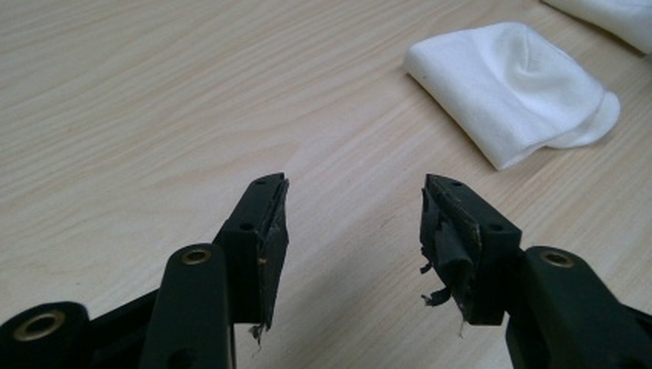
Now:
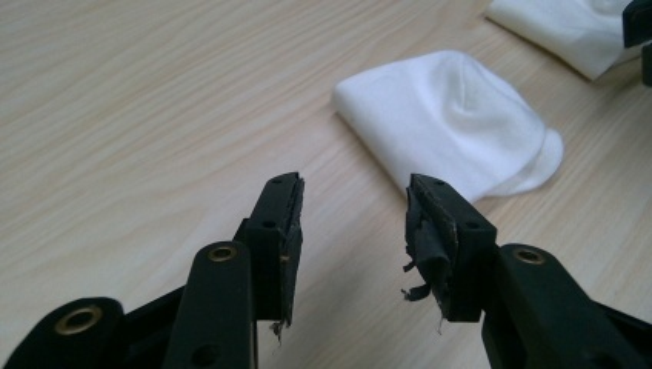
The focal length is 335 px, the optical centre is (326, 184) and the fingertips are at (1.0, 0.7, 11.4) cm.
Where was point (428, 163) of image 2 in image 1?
[496, 112]
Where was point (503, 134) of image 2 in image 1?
[564, 93]
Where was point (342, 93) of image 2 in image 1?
[416, 53]
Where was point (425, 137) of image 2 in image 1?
[491, 92]
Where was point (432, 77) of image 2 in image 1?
[496, 44]
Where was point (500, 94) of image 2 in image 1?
[562, 57]
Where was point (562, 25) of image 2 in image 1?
[617, 3]
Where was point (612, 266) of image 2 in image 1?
out of view
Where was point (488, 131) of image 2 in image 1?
[549, 90]
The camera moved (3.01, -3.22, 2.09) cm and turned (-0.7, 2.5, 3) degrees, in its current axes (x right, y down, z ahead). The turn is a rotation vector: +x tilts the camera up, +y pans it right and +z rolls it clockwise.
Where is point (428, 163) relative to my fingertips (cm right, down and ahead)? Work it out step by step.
Match in image 1: (496, 112)
Lens distortion: small
Corrected for the turn = (496, 112) rotated by (0.7, -2.5, -3) degrees = (474, 101)
Parallax in y = 101 − 163 = -62 px
Pixels from centre = 101 − 184 = -83 px
Depth = (focal length × move down − pixels from centre × move ahead) ÷ parallax = (335 × (-3.22) − (-83) × 2.09) ÷ (-62) = (-1078.7 − (-173.47)) ÷ (-62) = -905.23 ÷ (-62) = 14.6 cm
Right of the camera = (x − centre x) × depth ÷ focal length = (428 − 326) × 14.6 ÷ 335 = 4.4 cm
Down from the camera = (y − centre y) × depth ÷ focal length = (163 − 184) × 14.6 ÷ 335 = -0.9 cm
From the fingertips = (right, down, depth) − fingertips = (4.4, -0.9, 14.6) − (1.0, 0.7, 11.4) = (3.4, -1.6, 3.2) cm
Is that point where the fingertips would close? no
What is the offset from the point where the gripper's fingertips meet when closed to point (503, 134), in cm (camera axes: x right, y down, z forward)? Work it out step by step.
Match in image 1: (564, 93)
Lens distortion: small
Corrected for the turn = (564, 93) rotated by (0.7, -2.5, -3) degrees = (538, 80)
Parallax in y = 80 − 134 = -54 px
Pixels from centre = 80 − 184 = -104 px
Depth = (focal length × move down − pixels from centre × move ahead) ÷ parallax = (335 × (-3.22) − (-104) × 2.09) ÷ (-54) = (-1078.7 − (-217.36)) ÷ (-54) = -861.34 ÷ (-54) = 16.0 cm
Right of the camera = (x − centre x) × depth ÷ focal length = (503 − 326) × 16.0 ÷ 335 = 8.5 cm
Down from the camera = (y − centre y) × depth ÷ focal length = (134 − 184) × 16.0 ÷ 335 = -2.4 cm
From the fingertips = (right, down, depth) − fingertips = (8.5, -2.4, 16.0) − (1.0, 0.7, 11.4) = (7.5, -3.1, 4.6) cm
Is that point where the fingertips would close? no
